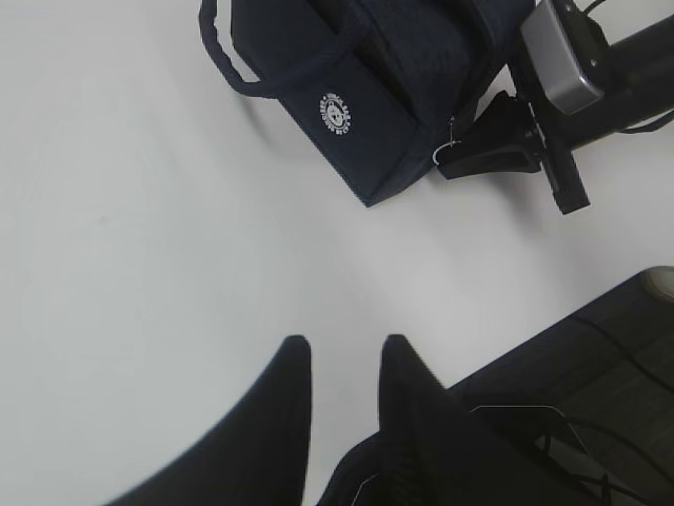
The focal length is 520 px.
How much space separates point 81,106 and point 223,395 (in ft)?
0.948

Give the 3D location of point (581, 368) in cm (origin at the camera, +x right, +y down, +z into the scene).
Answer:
(53.5, 28.9, 114.4)

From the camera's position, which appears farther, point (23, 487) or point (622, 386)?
point (622, 386)

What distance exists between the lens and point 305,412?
0.105 metres

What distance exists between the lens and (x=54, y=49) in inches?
19.29

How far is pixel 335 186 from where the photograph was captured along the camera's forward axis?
47.0cm

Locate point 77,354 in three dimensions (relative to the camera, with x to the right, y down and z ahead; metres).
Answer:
(-0.205, 0.093, 0.411)

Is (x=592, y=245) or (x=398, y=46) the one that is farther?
(x=592, y=245)

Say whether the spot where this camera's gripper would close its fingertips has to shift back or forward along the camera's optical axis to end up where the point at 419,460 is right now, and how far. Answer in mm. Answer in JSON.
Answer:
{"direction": "back", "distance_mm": 48}

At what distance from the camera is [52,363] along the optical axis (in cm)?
40.8

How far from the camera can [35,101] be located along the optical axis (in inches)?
18.60

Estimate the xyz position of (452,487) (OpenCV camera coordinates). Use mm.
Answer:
(14, 31, 64)

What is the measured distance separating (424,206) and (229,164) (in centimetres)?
18.1

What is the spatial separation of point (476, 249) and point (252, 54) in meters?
0.266

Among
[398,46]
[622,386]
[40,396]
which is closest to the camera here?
[398,46]

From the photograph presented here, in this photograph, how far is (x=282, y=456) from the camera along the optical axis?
0.073 metres

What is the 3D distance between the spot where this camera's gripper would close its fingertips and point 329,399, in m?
0.310

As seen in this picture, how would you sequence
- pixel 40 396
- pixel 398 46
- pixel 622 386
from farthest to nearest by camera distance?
pixel 622 386 → pixel 40 396 → pixel 398 46

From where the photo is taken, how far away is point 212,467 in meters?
0.069

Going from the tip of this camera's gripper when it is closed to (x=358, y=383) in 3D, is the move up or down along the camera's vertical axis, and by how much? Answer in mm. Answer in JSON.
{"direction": "down", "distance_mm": 84}

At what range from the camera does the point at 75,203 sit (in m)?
0.447

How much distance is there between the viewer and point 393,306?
441 millimetres

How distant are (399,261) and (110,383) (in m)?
0.253

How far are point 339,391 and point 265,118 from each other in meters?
0.253

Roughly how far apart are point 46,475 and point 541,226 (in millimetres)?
450

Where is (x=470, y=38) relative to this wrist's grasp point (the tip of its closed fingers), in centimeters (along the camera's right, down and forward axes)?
(7.9, -15.7, 20.2)
